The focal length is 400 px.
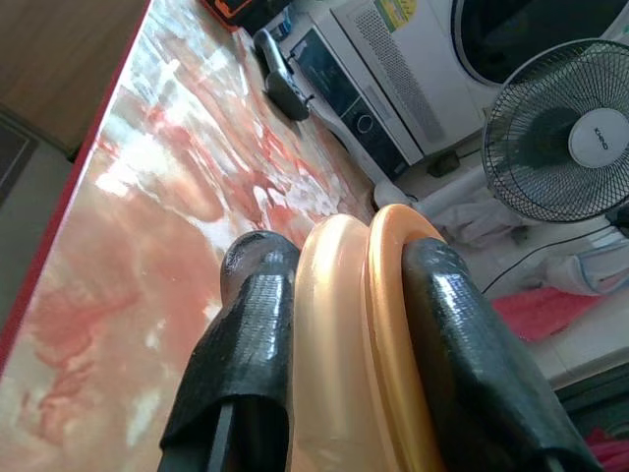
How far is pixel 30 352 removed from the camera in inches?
5.46

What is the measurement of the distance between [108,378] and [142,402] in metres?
0.02

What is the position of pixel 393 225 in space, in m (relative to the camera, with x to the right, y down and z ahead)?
(0.017, -0.002, 0.091)

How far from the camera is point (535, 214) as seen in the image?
0.79 m

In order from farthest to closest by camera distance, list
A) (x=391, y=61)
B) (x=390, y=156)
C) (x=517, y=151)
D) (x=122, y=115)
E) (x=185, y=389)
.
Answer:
(x=390, y=156) → (x=391, y=61) → (x=517, y=151) → (x=122, y=115) → (x=185, y=389)

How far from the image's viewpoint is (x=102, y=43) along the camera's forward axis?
0.92m

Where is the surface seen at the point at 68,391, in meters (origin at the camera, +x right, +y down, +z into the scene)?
(-0.090, 0.056, 0.142)

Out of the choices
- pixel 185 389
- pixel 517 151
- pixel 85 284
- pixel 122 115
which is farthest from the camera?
pixel 517 151

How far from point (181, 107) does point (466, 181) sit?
0.71 metres

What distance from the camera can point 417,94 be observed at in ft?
3.42

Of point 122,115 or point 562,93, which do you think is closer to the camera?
point 122,115

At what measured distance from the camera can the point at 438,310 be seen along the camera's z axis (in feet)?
0.21

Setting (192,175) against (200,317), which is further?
(192,175)

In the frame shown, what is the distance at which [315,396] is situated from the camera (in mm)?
67

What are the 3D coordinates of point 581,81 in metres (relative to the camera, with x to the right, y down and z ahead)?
(0.475, -0.280, 0.717)

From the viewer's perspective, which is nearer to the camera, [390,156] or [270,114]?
[270,114]

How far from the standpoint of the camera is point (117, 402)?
154 mm

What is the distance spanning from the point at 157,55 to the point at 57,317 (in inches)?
11.03

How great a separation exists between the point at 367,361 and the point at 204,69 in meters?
0.44

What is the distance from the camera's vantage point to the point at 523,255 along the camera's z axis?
1.03m

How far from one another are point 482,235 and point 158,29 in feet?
3.06

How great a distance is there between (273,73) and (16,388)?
0.54 metres

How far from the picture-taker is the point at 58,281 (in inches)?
6.37
